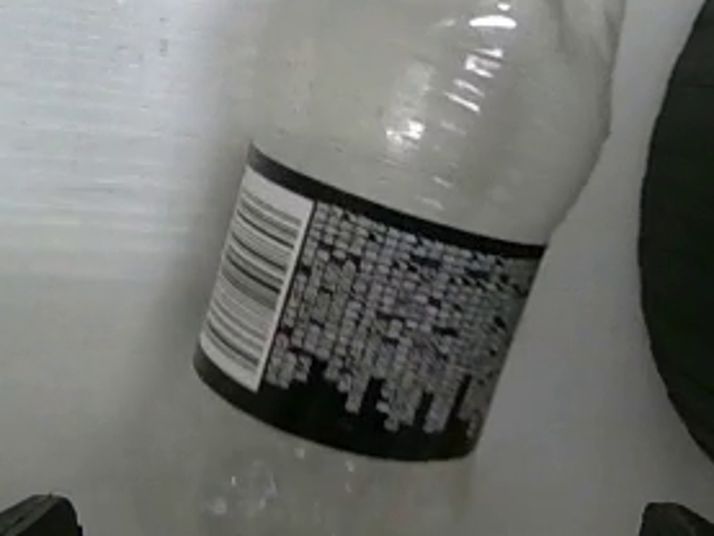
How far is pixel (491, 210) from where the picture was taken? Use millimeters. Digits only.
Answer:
159
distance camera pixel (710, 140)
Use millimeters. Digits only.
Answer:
204
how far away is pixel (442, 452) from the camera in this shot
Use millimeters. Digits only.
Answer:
170
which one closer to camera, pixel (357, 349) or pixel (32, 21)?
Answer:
pixel (357, 349)
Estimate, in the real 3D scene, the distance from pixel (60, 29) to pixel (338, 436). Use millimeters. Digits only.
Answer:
92
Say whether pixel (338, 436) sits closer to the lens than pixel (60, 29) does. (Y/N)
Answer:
Y.
